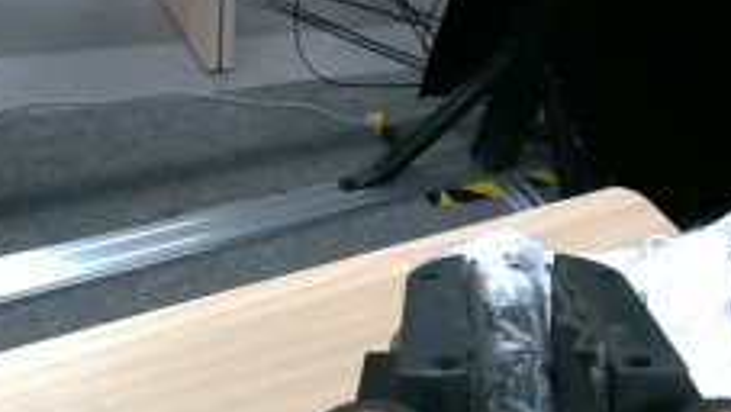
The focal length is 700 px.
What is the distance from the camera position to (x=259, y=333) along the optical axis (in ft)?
1.287

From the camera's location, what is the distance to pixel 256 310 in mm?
404

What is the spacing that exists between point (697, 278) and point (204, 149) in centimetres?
138.5

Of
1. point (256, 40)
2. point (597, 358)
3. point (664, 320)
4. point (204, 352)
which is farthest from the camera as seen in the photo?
point (256, 40)

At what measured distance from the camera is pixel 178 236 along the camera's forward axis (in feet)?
4.075

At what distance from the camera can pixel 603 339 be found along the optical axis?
78mm

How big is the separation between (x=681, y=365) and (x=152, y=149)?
1416 mm

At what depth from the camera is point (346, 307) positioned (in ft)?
1.365

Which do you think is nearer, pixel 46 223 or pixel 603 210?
pixel 603 210

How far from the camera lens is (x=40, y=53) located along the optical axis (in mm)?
1570

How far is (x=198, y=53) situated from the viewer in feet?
5.452

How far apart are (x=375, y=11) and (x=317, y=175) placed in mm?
719

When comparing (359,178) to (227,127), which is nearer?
(359,178)

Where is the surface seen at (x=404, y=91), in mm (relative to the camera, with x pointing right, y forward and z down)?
(98, 1707, -271)

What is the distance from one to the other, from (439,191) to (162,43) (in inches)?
28.69

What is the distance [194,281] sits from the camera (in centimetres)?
120.0

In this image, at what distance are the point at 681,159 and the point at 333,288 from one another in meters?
0.916

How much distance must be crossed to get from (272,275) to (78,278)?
298 mm

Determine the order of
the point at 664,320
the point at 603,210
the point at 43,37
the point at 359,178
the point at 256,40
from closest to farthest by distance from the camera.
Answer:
1. the point at 664,320
2. the point at 603,210
3. the point at 359,178
4. the point at 43,37
5. the point at 256,40

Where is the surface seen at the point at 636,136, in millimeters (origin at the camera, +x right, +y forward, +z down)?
(490, 1228, -126)

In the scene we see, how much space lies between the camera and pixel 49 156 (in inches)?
53.27

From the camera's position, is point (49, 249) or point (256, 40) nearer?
point (49, 249)

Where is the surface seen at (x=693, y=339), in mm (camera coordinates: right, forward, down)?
(48, 96, 19)
